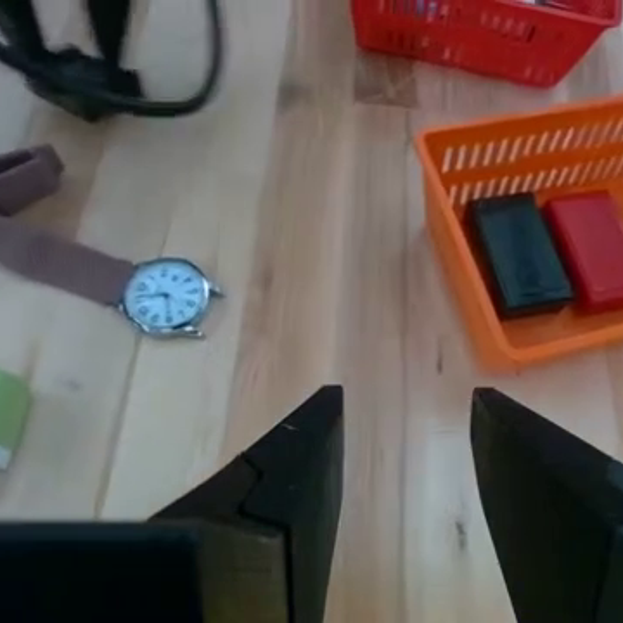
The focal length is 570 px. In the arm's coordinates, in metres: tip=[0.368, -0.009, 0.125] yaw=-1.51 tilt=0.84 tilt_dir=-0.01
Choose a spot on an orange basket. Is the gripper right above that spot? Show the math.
Orange basket: at (616, 206)
Going straight down, the gripper lands at: (354, 512)
Error right in the image: about 0.142 m
Error up in the image: about 0.160 m
Image right, in the arm's axes = (cos(yaw), sin(yaw)) = (cos(-1.51), sin(-1.51)) = (0.061, -0.998)
Image up, in the arm's axes = (-sin(yaw), cos(yaw)) = (0.998, 0.061)
Move = error right * image right + error up * image up = 0.142 * (0.061, -0.998) + 0.160 * (0.998, 0.061) = (0.168, -0.132) m
Goal = tip + move = (0.368, -0.009) + (0.168, -0.132) = (0.536, -0.141) m
Length of the move = sqrt(0.168^2 + (-0.132)^2) = 0.214 m
Lined up (within 0.02 m)? 0.214 >= 0.02, so no
